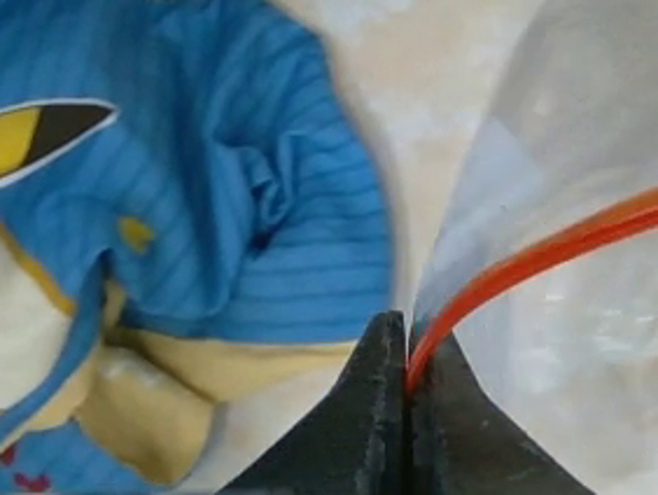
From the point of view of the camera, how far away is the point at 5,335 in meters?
0.355

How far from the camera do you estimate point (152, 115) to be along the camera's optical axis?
15.42 inches

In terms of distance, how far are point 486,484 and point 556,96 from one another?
0.323 metres

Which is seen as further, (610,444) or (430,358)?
(610,444)

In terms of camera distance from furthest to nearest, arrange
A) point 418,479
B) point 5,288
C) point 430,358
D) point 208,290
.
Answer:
point 208,290
point 5,288
point 430,358
point 418,479

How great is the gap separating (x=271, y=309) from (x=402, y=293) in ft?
0.186

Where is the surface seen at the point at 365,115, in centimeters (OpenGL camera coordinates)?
(1.7, 6.0, -41.4)

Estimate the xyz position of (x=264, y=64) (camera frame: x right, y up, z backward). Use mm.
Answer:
(-29, 84, -419)

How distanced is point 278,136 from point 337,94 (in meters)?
0.034

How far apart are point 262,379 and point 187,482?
64mm

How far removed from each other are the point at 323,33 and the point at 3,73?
0.460 ft

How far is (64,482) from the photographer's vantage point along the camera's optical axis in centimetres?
40.7

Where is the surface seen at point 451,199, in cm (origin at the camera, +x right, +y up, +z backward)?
(5.4, 2.1, -39.3)

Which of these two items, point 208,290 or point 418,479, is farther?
point 208,290

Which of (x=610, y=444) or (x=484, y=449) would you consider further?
(x=610, y=444)

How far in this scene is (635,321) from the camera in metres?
0.362

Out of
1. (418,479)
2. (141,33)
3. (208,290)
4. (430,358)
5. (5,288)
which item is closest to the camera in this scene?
(418,479)

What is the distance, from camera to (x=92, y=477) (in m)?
0.396

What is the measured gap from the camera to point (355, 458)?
89mm

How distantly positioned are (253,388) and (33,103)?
0.147m

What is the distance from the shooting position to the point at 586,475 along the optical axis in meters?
0.360

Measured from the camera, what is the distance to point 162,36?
1.467 feet

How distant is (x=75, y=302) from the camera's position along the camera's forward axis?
0.363 metres
